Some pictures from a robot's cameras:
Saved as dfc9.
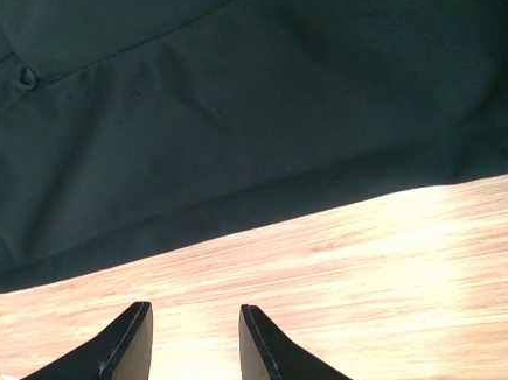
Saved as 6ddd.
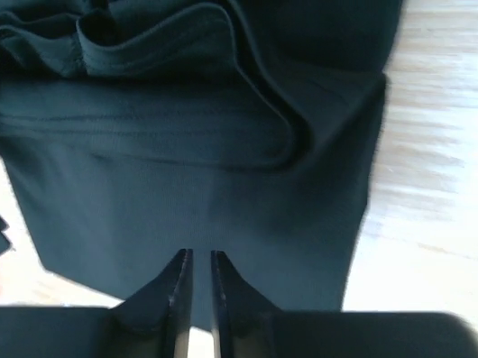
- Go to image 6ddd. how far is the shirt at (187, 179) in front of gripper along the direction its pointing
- That'd be 3.9 cm.
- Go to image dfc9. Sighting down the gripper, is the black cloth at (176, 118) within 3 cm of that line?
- Yep.
